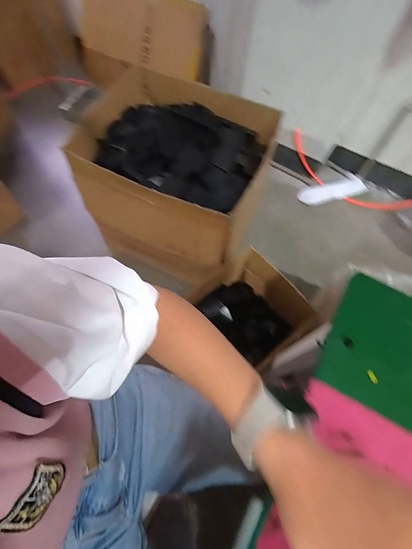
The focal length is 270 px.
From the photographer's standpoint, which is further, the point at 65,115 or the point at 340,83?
the point at 65,115

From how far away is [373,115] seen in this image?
1.252 meters

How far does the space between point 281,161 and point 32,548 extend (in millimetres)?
1489

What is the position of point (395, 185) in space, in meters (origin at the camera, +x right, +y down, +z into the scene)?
(1.001, -0.468, 1.414)

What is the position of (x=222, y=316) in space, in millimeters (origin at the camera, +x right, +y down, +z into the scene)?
(63, 164, 1047)

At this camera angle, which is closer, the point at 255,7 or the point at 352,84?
the point at 255,7

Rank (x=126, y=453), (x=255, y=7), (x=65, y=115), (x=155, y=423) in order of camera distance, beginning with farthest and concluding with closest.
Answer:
(x=65, y=115), (x=255, y=7), (x=155, y=423), (x=126, y=453)

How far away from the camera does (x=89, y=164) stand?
0.794 meters

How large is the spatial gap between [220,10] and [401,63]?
31.60 inches

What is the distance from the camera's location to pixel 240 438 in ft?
0.655

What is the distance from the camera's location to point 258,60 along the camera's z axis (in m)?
1.168

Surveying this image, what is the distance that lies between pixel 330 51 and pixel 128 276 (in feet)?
4.517

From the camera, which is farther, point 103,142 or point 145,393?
point 103,142

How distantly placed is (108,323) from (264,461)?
0.150 m

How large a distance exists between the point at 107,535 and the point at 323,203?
1.463 meters

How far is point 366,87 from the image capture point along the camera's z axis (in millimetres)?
1179

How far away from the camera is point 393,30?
99.2 cm

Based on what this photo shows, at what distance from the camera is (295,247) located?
1261mm

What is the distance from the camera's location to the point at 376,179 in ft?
4.712

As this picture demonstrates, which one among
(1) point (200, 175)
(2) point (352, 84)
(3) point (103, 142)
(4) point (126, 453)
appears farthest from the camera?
(2) point (352, 84)

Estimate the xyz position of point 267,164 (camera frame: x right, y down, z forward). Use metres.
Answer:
(0.186, -0.334, 0.815)

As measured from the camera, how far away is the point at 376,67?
3.631ft

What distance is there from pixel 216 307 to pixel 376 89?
117.9 cm
